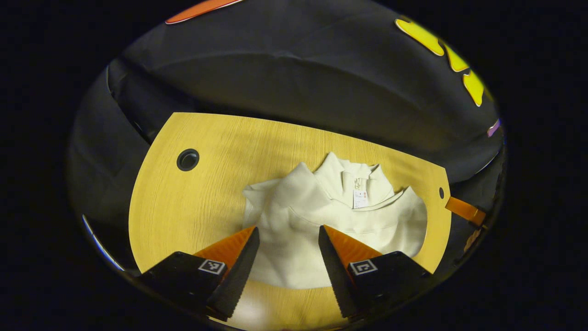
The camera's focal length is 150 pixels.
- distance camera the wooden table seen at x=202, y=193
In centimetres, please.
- 25.8 cm
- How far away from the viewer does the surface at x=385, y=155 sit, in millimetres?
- 390 mm
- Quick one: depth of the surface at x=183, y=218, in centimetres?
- 22.6 cm
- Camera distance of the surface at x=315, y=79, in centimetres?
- 24.7 cm
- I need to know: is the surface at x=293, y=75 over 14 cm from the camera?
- yep
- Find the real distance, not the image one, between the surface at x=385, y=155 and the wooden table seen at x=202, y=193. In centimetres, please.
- 50.4 cm
